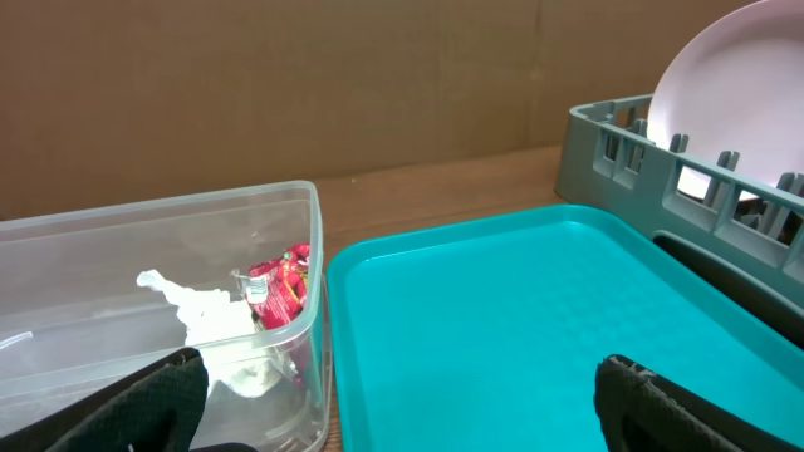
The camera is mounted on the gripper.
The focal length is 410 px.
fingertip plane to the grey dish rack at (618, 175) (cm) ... 32.5
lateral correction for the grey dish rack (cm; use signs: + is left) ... -22.0
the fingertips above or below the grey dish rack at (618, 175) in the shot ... below
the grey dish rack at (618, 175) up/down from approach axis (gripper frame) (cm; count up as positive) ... -6.2
